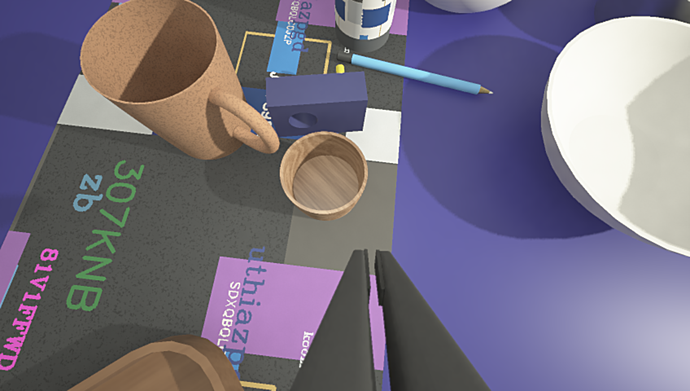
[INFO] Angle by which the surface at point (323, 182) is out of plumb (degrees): 90 degrees
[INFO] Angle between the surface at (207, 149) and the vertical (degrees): 4 degrees
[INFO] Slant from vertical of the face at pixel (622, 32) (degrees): 22 degrees
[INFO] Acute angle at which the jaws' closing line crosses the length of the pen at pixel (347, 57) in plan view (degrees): 13 degrees
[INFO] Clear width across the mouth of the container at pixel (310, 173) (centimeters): 5.5 cm
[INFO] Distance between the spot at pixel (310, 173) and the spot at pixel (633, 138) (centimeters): 27.3 cm
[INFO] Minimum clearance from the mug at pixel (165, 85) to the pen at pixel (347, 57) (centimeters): 8.9 cm
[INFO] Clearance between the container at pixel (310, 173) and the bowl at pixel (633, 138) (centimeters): 12.1 cm
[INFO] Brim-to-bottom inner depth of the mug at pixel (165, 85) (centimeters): 8.1 cm
